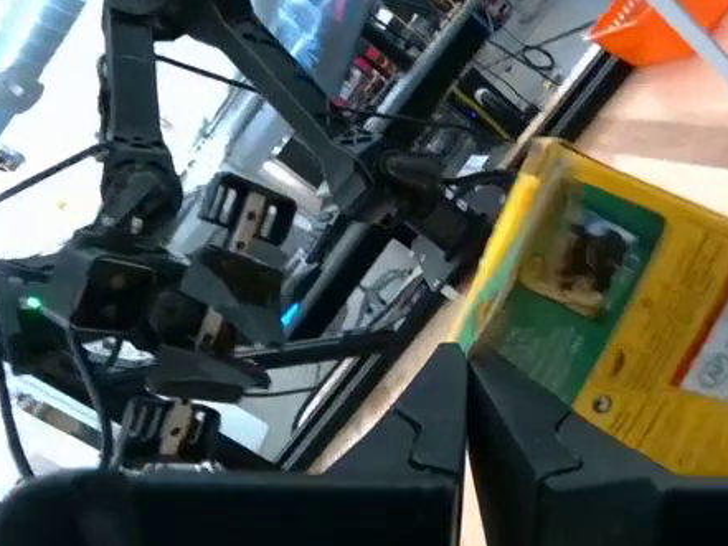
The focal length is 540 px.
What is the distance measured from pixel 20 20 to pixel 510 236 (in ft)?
11.367

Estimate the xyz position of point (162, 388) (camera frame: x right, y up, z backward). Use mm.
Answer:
(-116, -67, -322)

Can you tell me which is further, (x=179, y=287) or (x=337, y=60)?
(x=337, y=60)

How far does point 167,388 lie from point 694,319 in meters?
0.289

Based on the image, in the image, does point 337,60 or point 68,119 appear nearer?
point 337,60

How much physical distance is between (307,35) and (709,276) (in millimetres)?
1040

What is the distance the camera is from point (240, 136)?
13.964 feet

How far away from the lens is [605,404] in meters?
0.109

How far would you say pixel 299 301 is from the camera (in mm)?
947

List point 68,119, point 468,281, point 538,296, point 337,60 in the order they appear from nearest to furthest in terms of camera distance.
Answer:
point 538,296, point 468,281, point 337,60, point 68,119

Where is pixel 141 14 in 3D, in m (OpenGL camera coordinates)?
(-0.187, 0.219, -0.471)

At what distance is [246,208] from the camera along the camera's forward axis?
339mm

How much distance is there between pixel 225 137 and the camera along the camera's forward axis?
4265 mm

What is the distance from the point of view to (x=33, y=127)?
3.159 m

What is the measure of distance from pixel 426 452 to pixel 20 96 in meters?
3.504

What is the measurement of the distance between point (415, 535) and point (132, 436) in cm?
33.4

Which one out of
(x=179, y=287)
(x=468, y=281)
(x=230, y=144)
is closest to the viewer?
(x=179, y=287)

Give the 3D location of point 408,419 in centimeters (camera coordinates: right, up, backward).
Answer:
(0.6, -2.0, -7.2)

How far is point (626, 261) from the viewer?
104 mm

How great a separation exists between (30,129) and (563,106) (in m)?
3.366

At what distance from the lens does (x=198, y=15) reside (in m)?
0.521

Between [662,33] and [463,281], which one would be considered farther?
[463,281]

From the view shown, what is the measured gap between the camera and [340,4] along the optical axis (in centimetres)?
86.0
